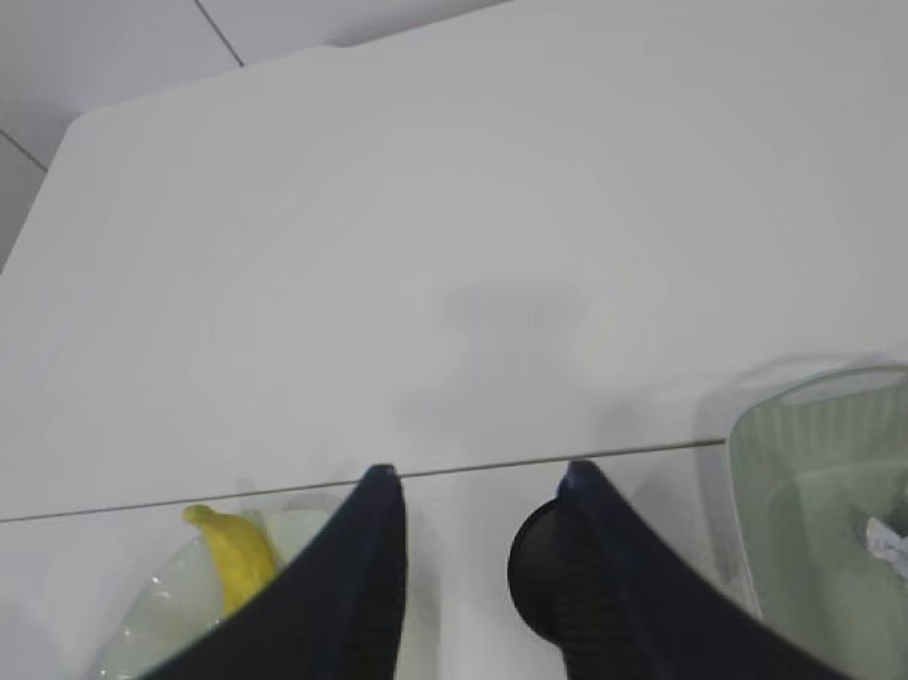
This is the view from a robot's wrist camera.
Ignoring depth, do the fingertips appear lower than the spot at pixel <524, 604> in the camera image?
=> no
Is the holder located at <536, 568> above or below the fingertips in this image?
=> below
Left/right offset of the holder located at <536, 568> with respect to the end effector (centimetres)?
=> right 4.1 centimetres
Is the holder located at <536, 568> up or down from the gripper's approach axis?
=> down
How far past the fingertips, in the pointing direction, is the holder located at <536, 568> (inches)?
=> 9.6 inches
